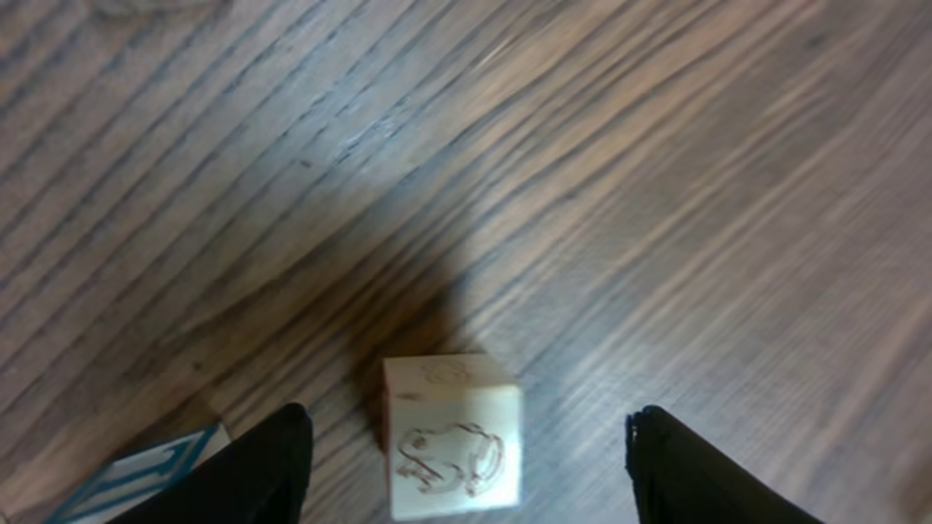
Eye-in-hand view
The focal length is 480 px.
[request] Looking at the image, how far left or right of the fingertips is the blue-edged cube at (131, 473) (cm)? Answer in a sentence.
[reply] To line the gripper up with the blue-edged cube at (131, 473), it needs to move 7.8 centimetres left.
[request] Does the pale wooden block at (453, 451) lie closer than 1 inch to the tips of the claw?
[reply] yes
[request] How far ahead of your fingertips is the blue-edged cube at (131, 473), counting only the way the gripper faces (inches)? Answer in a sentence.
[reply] Along the gripper's pointing direction, the blue-edged cube at (131, 473) lies ahead of the fingertips by 0.2 inches.
